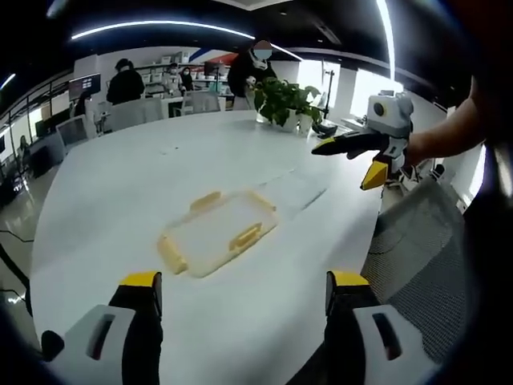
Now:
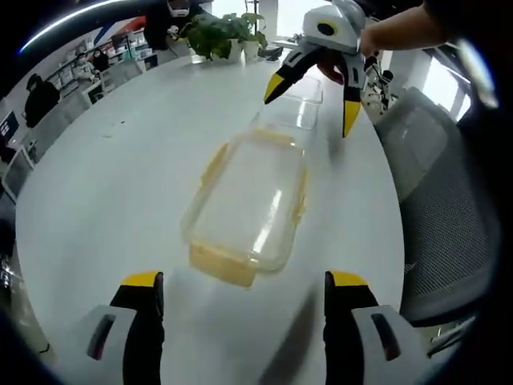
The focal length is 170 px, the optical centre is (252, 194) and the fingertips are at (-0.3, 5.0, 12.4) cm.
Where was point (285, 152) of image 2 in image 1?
[262, 215]
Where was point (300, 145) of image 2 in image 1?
[278, 215]
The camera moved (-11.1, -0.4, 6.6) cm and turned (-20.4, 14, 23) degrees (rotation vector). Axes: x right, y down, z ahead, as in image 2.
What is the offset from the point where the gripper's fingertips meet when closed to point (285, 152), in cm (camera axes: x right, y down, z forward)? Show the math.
In image 1: (262, 215)
Lens distortion: small
Corrected for the turn = (262, 215) rotated by (20.4, -14, -23) degrees = (216, 158)
Disparity in x = 216 − 285 = -69 px
Pixels from centre = 216 − 252 = -36 px
Depth = (focal length × move right − pixels from centre × move ahead) ÷ disparity = (170 × (-11.1) − (-36) × 6.6) ÷ (-69) = (-1887 − (-237.6)) ÷ (-69) = -1649.4 ÷ (-69) = 23.9 cm
Right of the camera ≈ 4.9 cm
Down from the camera ≈ -6.0 cm
Offset = (right, down, depth) − fingertips = (4.9, -6.0, 23.9) − (-0.3, 5.0, 12.4) = (5.2, -11.0, 11.5) cm
Between the fingers? no
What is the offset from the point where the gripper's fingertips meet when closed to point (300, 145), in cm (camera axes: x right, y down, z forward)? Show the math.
In image 1: (278, 215)
Lens distortion: small
Corrected for the turn = (278, 215) rotated by (20.4, -14, -23) degrees = (231, 151)
Disparity in x = 231 − 300 = -69 px
Pixels from centre = 231 − 252 = -21 px
Depth = (focal length × move right − pixels from centre × move ahead) ÷ disparity = (170 × (-11.1) − (-21) × 6.6) ÷ (-69) = (-1887 − (-138.6)) ÷ (-69) = -1748.4 ÷ (-69) = 25.3 cm
Right of the camera ≈ 7.8 cm
Down from the camera ≈ -7.7 cm
Offset = (right, down, depth) − fingertips = (7.8, -7.7, 25.3) − (-0.3, 5.0, 12.4) = (8.1, -12.7, 12.9) cm
Between the fingers? no
